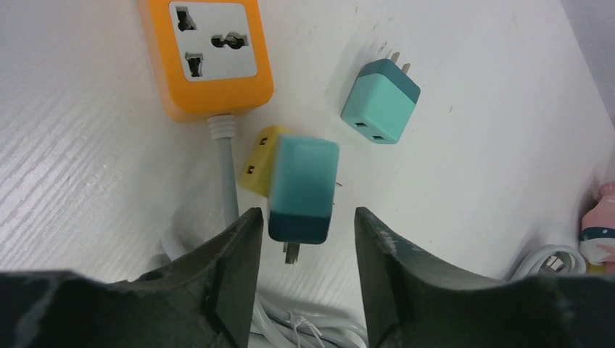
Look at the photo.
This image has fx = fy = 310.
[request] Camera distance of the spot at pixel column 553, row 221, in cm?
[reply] Its depth is about 39.8 cm.
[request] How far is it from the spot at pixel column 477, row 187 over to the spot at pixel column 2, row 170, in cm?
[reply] It's about 34.4 cm.
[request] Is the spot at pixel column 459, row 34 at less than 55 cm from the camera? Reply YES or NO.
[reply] YES
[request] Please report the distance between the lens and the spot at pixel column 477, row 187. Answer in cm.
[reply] It's about 30.8 cm away.
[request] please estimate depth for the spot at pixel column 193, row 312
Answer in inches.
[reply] Somewhere near 2.5 in.
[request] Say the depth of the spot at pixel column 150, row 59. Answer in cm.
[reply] That's 15.7 cm.
